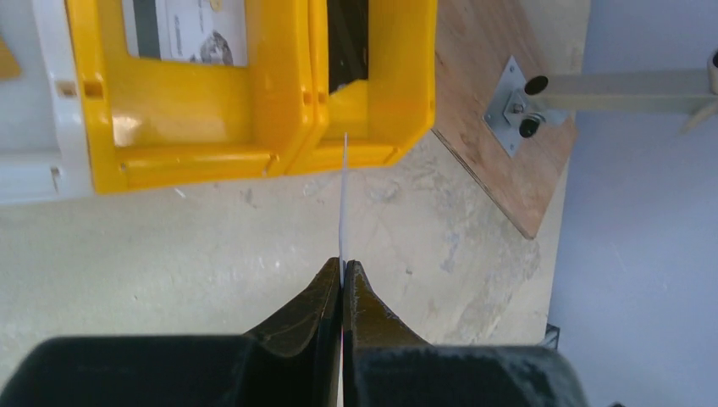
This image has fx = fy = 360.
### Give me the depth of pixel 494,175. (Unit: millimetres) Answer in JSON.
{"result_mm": 511}

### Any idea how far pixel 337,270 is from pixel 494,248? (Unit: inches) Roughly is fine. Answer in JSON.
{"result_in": 19}

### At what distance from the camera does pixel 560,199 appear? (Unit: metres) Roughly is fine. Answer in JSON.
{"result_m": 0.69}

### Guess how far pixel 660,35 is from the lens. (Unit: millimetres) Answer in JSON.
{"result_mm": 581}

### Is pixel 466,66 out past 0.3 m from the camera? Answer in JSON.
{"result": true}

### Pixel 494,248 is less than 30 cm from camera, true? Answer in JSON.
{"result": false}

